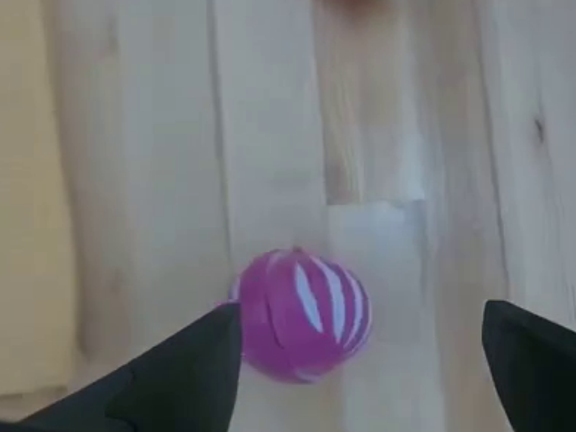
camera-to-surface at 267,77 distance: 21.9 cm
nearer item, the surface at 249,329 vs the surface at 292,53: the surface at 249,329
depth reading for the surface at 358,229: 21.1 cm
the surface at 240,56 camera depth: 22.0 cm
